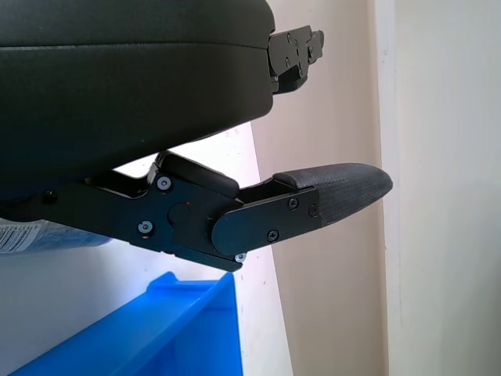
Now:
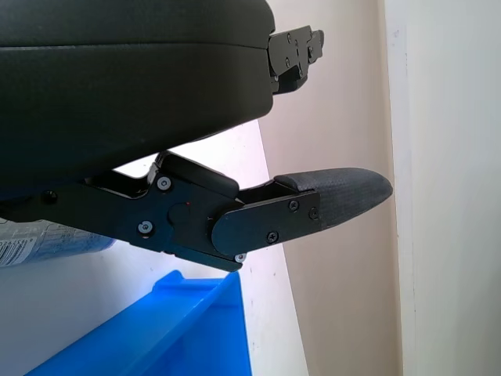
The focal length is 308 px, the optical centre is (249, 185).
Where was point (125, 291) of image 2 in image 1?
[120, 290]
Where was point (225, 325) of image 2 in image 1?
[218, 328]
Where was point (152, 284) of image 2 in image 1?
[146, 285]
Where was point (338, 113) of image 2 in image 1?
[330, 126]
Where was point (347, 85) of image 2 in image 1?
[340, 99]
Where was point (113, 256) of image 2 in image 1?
[109, 254]
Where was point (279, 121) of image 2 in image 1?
[272, 131]
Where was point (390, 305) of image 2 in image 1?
[377, 316]
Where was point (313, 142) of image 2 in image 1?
[305, 153]
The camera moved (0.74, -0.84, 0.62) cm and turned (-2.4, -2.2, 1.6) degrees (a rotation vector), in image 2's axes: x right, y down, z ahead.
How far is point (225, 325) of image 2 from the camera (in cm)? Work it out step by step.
Match in image 1: (218, 328)
Lens distortion: small
Without the rotation = (218, 328) rotated by (2.4, 2.2, -1.6) degrees = (234, 313)
Shift in y = 313 - 325 = -12 px
Pixels from centre = 313 - 185 = 128 px
Depth = (focal length * move down - pixels from centre * move ahead) / shift = (308 * (-0.84) - 128 * 0.62) / (-12) = (-258.72 - 79.36) / (-12) = -338.08 / (-12) = 28.2 cm
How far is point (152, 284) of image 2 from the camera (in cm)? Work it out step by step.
Match in image 1: (146, 285)
Lens distortion: small
Without the rotation = (146, 285) rotated by (2.4, 2.2, -1.6) degrees = (163, 272)
Shift in y = 272 - 284 = -12 px
Pixels from centre = 272 - 185 = 87 px
Depth = (focal length * move down - pixels from centre * move ahead) / shift = (308 * (-0.84) - 87 * 0.62) / (-12) = (-258.72 - 53.94) / (-12) = -312.66 / (-12) = 26.1 cm
